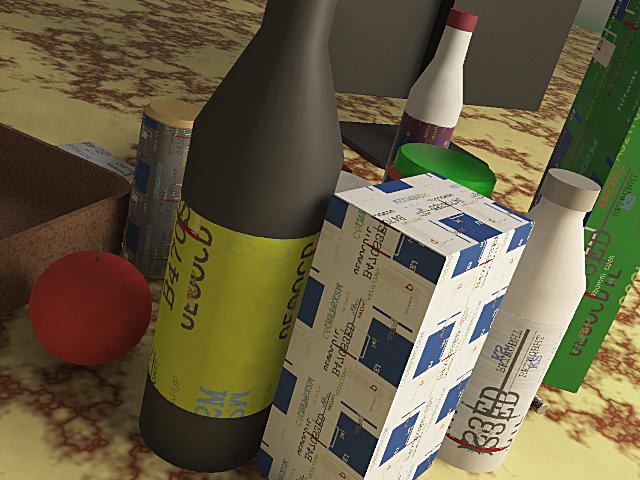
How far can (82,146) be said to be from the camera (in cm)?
75.9

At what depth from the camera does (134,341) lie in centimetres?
43.7

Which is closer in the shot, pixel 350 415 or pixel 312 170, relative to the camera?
pixel 312 170

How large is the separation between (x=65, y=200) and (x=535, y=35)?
2.558ft

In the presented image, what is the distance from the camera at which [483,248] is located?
1.081ft

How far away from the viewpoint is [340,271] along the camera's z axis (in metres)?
0.338

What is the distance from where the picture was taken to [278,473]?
0.394m

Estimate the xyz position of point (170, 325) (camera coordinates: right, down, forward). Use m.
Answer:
(-0.078, 0.044, 0.366)

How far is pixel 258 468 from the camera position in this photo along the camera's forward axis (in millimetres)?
404

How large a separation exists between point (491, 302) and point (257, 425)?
5.77 inches

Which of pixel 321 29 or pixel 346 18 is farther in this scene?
pixel 346 18

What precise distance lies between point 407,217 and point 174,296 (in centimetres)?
12.5

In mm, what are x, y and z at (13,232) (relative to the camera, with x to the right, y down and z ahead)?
(-245, -6, 563)

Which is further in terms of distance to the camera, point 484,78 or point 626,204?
point 484,78

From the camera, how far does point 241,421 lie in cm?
38.4

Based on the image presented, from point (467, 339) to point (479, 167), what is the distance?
0.759ft

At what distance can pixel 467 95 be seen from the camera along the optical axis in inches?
42.09
